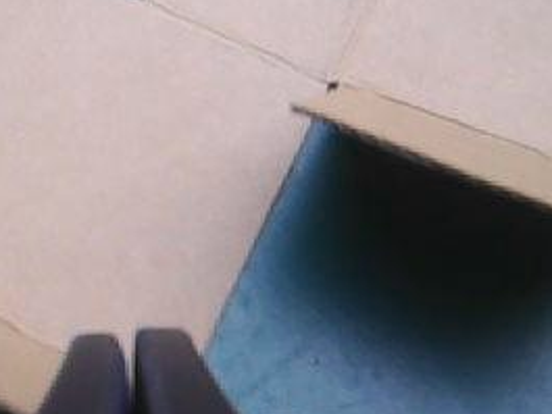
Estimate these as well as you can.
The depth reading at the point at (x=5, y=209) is twenty-seven centimetres.
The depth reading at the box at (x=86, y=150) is twenty-eight centimetres.
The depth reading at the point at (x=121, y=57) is twenty-nine centimetres.
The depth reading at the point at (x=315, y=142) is twenty-nine centimetres.
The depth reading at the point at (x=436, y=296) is twenty-eight centimetres.
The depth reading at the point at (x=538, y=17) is thirty-one centimetres.
